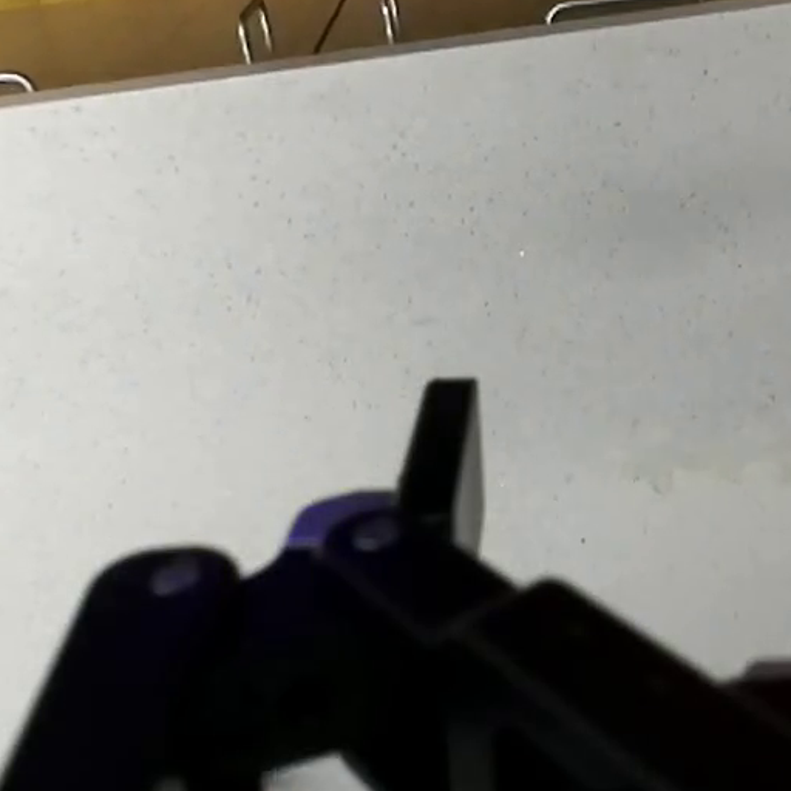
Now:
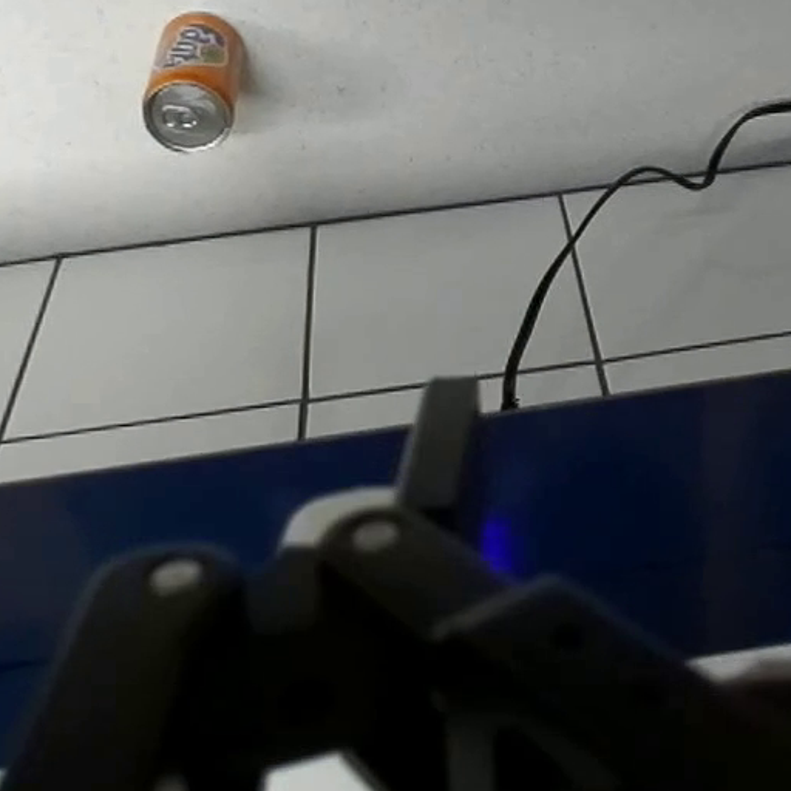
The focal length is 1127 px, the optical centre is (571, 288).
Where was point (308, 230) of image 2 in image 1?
out of view
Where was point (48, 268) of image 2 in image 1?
out of view
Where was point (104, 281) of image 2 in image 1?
out of view
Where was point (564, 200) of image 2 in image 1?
out of view
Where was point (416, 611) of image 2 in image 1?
on the gripper
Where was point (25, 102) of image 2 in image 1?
out of view
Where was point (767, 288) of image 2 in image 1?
out of view
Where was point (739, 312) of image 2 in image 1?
out of view
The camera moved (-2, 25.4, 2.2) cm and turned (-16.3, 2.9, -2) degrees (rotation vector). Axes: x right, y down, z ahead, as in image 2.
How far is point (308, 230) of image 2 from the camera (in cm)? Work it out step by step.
In image 1: out of view, so can't triangulate
Depth: about 91.1 cm
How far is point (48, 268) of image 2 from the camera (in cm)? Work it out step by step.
In image 1: out of view, so can't triangulate
Depth: about 89.2 cm
